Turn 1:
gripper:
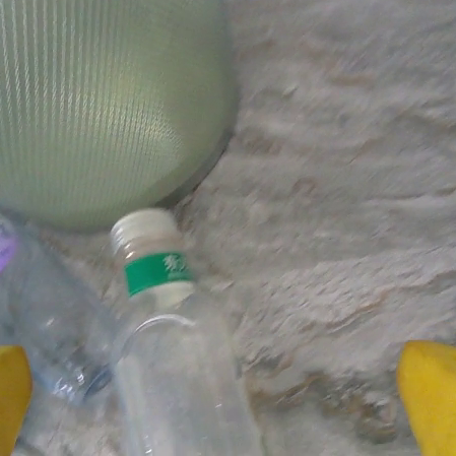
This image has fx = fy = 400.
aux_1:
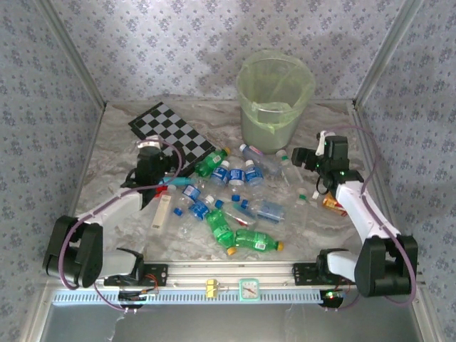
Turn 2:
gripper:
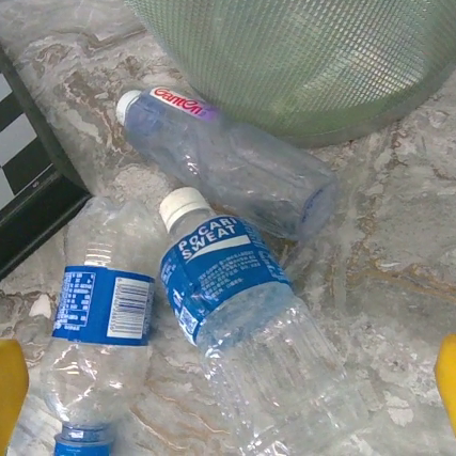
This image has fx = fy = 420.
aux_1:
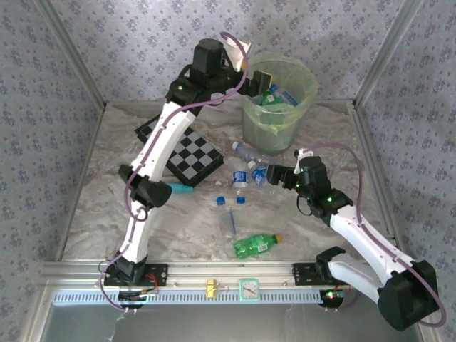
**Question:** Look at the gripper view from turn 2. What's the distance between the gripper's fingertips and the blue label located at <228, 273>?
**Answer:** roughly 0.115m

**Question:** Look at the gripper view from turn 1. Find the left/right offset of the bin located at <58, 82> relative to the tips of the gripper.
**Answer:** 0.056m left

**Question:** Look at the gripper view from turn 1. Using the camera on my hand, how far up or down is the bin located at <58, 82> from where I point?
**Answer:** 0.054m up

